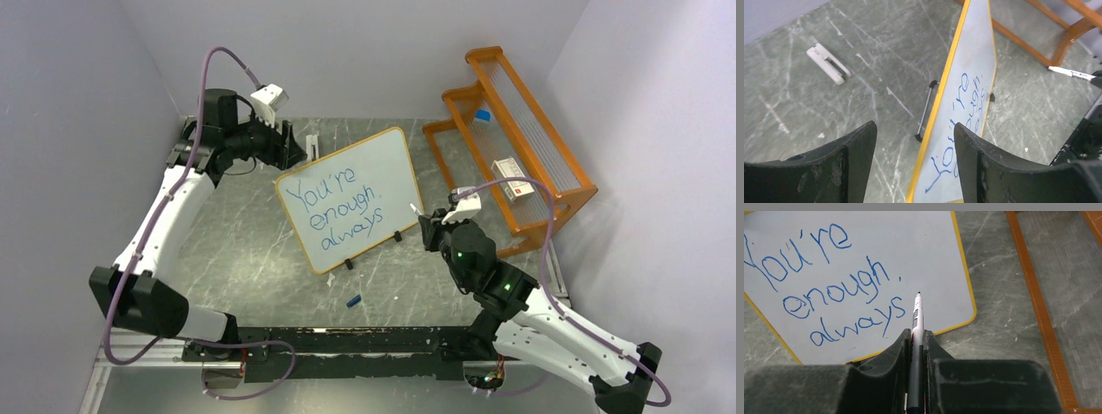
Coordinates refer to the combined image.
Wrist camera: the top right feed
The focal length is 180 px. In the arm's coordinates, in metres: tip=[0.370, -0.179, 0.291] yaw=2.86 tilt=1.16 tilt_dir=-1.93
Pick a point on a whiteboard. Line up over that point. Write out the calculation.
Whiteboard: at (967, 96)
Where the gripper would land: (896, 142)
Error right in the image ≈ 0.103 m
Error up in the image ≈ 0.065 m
Image right, in the arm's axes = (cos(yaw), sin(yaw)) = (cos(2.86), sin(2.86)) = (-0.961, 0.278)
Image up, in the arm's axes = (-sin(yaw), cos(yaw)) = (-0.278, -0.961)
Move = error right · image right + error up · image up = 0.103 · (-0.961, 0.278) + 0.065 · (-0.278, -0.961) = (-0.117, -0.034) m
Target = tip + move = (0.370, -0.179) + (-0.117, -0.034) = (0.253, -0.213) m
Length of the move = √((-0.117)² + (-0.034)²) = 0.122 m
Lined up already (within 0.02 m)? 0.122 ≥ 0.02, so no
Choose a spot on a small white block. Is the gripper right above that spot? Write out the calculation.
Small white block: at (826, 63)
Where the gripper would land: (896, 142)
Error right in the image ≈ -0.164 m
Error up in the image ≈ 0.163 m
Image right, in the arm's axes = (cos(yaw), sin(yaw)) = (cos(2.86), sin(2.86)) = (-0.961, 0.278)
Image up, in the arm's axes = (-sin(yaw), cos(yaw)) = (-0.278, -0.961)
Move = error right · image right + error up · image up = -0.164 · (-0.961, 0.278) + 0.163 · (-0.278, -0.961) = (0.112, -0.202) m
Target = tip + move = (0.370, -0.179) + (0.112, -0.202) = (0.482, -0.381) m
Length of the move = √(0.112² + (-0.202)²) = 0.231 m
Lined up (within 0.02 m)? 0.231 ≥ 0.02, so no
